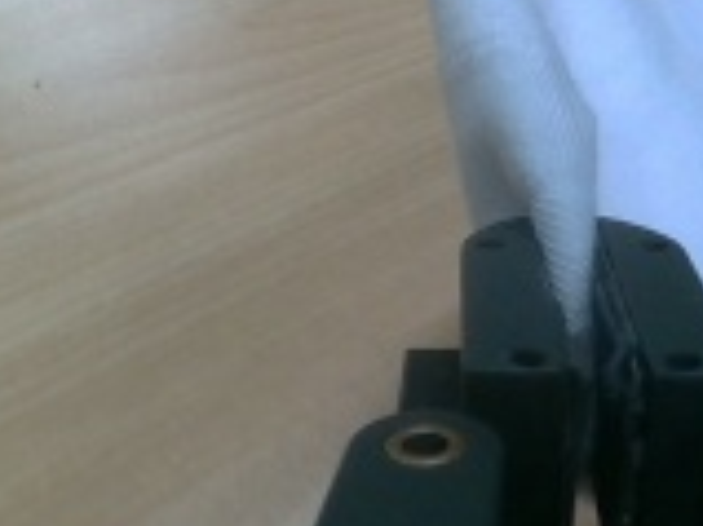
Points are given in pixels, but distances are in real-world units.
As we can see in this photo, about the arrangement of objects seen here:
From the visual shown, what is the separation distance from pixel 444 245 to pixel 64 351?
2.90 inches

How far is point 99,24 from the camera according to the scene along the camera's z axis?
238 millimetres

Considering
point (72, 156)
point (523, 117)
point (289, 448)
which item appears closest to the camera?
point (523, 117)

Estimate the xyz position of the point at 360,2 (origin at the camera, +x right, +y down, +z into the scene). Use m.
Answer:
(0.003, -0.063, 0.240)

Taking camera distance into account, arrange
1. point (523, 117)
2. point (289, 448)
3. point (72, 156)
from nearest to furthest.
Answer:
point (523, 117), point (289, 448), point (72, 156)

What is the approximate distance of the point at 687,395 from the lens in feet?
0.26

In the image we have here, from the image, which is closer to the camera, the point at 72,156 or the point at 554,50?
the point at 554,50

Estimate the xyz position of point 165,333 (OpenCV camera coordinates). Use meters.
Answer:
(-0.033, 0.013, 0.183)

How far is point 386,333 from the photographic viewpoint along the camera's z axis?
180 millimetres

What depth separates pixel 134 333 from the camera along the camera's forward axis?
7.20 inches

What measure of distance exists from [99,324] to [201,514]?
4.4cm

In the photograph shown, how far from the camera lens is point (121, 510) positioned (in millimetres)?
161

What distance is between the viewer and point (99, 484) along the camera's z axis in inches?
6.48

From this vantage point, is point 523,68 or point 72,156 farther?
point 72,156

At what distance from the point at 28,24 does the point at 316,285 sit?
10.3 cm

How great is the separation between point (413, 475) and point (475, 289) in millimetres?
29

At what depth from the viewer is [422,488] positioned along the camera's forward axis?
71mm

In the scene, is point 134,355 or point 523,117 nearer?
point 523,117

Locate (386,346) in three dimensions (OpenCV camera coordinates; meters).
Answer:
(0.007, 0.016, 0.178)

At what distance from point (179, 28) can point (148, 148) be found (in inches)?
1.54

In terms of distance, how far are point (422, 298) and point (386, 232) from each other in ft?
0.06

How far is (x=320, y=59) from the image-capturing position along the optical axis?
22.8 centimetres

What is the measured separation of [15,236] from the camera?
0.20m
